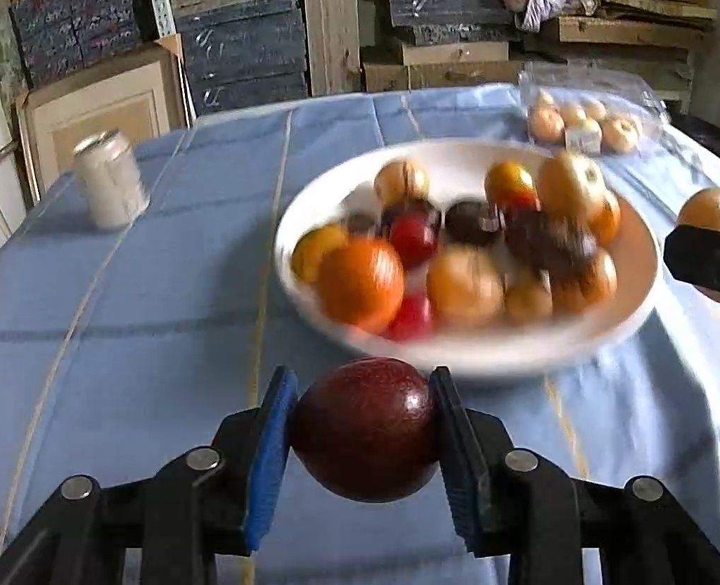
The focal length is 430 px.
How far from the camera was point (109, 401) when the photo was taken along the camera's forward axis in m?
0.23

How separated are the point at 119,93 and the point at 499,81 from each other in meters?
1.21

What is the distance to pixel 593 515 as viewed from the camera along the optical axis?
6.6cm

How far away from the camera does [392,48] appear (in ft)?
4.12

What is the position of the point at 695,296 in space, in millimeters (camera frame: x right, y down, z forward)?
(240, 7, 242)

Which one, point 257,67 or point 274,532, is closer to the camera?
point 274,532

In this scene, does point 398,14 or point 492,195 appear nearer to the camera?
point 492,195

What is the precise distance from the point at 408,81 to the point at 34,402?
130.0 cm

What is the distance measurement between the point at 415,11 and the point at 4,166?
4.806ft

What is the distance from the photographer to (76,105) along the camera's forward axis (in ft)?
3.50

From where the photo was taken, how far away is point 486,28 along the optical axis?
113.3 centimetres

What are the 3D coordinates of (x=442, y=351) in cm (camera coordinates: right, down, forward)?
(4.4, 3.2, 22.7)

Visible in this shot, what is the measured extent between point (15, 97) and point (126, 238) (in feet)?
4.45

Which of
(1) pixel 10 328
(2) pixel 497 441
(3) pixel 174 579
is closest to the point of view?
(3) pixel 174 579

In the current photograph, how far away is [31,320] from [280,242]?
0.769 ft

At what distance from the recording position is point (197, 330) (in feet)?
0.89

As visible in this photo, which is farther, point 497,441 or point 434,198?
point 434,198

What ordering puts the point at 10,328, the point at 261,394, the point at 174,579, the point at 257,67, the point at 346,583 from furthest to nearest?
the point at 257,67, the point at 10,328, the point at 261,394, the point at 346,583, the point at 174,579

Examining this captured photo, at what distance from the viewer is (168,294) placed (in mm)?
302

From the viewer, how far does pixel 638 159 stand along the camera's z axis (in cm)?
39.7

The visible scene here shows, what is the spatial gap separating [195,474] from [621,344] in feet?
0.80

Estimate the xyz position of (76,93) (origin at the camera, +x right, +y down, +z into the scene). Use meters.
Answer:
(-0.905, -0.616, 1.050)

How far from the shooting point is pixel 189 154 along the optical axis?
50.7cm
